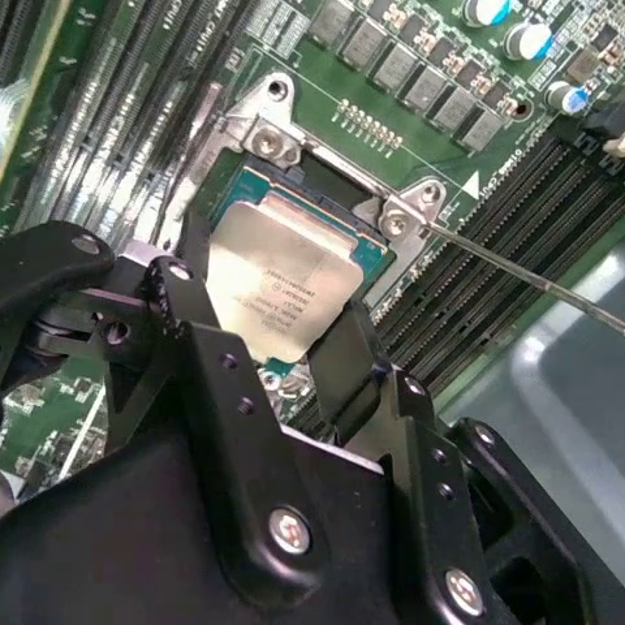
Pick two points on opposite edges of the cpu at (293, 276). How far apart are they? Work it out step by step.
Physical span ~ 4.6 cm
Opposite edges: (207, 216), (340, 309)
Span in pixels = sqrt((340 - 207)**2 + (309 - 216)**2) = 162 px
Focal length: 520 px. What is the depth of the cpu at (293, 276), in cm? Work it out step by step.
Distance = focal length * physical span / span in pixels = 520 * 4.6 / 162 = 14.8 cm
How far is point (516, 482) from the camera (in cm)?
10.0
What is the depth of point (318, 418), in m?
0.204
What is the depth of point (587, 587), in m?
0.082
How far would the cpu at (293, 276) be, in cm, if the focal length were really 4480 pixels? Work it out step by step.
Distance = focal length * physical span / span in pixels = 4480 * 4.6 / 162 = 127.2 cm
